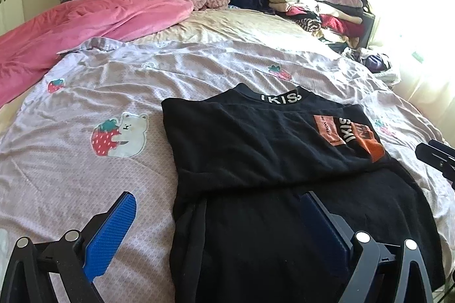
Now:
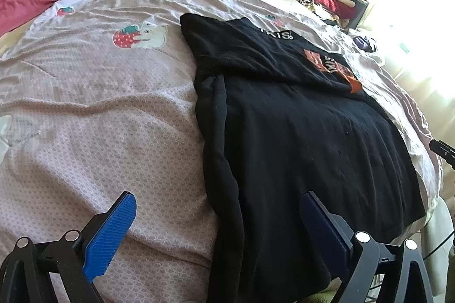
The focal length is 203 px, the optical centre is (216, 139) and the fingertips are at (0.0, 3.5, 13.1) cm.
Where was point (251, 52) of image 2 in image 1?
[242, 155]
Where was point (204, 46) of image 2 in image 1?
[185, 153]
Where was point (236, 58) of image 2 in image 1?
[223, 171]
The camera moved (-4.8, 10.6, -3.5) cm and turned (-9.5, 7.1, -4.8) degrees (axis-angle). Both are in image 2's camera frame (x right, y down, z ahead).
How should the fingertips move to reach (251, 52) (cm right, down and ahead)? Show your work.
Same point in image 1: (242, 155)
Lens distortion: too large to triangulate
Depth by eye: about 27.1 cm
Right of the camera: about 5.1 cm
Down from the camera: about -12.6 cm
From the fingertips = (right, down, depth) - fingertips = (5.1, -12.6, 27.1) - (0.0, 3.5, 13.1) = (5.1, -16.1, 14.0) cm
Between the fingers? no
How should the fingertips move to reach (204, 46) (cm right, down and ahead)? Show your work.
Same point in image 1: (185, 153)
Lens distortion: too large to triangulate
Depth by eye: about 26.6 cm
Right of the camera: about -1.8 cm
Down from the camera: about -13.2 cm
From the fingertips = (right, down, depth) - fingertips = (-1.8, -13.2, 26.6) - (0.0, 3.5, 13.1) = (-1.8, -16.7, 13.5) cm
Between the fingers? no
